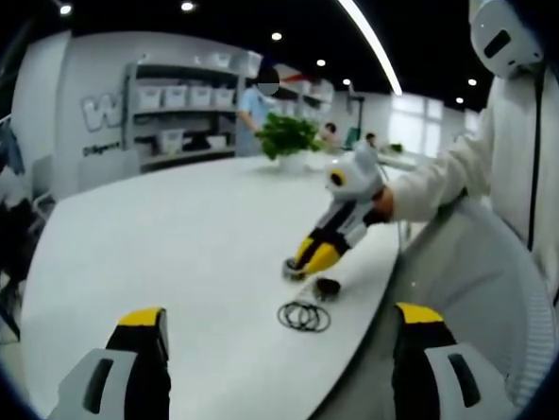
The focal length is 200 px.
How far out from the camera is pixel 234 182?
2.734ft

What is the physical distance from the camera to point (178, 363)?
0.153m

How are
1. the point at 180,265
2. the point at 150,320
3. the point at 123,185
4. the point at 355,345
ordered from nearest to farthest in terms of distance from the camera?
the point at 150,320, the point at 355,345, the point at 180,265, the point at 123,185

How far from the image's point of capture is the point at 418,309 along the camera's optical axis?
0.082 m

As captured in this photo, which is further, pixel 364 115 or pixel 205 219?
pixel 364 115

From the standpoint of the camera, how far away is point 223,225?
18.38 inches

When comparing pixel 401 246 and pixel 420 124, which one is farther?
pixel 420 124

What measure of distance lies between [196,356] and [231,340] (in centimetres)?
4.8

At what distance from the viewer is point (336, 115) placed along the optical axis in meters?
4.791

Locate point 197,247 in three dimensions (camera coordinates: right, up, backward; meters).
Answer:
(-0.162, -0.073, -0.372)

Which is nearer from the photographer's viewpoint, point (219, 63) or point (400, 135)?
point (219, 63)

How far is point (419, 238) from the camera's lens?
0.351 m

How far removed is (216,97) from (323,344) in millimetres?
2542

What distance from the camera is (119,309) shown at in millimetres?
196

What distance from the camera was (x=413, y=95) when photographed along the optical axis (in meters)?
3.581

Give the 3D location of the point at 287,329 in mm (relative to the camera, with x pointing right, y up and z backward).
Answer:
(11, -149, -220)

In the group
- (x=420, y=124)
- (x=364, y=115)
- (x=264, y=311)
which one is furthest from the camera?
(x=364, y=115)

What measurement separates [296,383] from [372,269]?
25.6 cm

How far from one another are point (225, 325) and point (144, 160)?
2.218 metres

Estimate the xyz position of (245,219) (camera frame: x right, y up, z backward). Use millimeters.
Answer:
(-86, -25, -499)

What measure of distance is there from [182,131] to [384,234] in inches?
95.28

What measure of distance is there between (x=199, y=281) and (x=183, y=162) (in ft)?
8.709

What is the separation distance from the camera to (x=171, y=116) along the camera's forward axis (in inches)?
88.23
